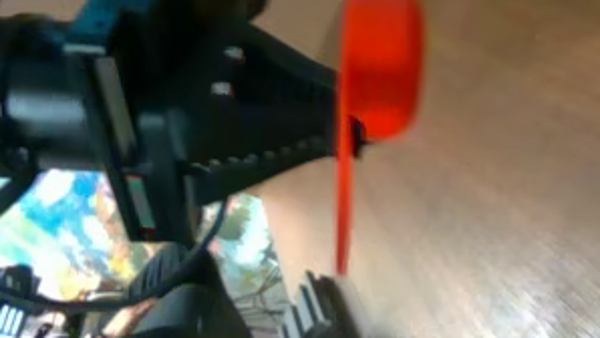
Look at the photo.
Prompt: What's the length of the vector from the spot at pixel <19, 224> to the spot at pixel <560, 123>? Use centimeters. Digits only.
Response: 252.1

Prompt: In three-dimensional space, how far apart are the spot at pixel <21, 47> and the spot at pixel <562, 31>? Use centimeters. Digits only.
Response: 28.1

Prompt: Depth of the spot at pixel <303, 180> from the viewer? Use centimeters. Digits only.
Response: 73.5

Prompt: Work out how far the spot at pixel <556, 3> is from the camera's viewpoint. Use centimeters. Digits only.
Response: 38.1

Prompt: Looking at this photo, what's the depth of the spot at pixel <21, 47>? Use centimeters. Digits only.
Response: 24.1

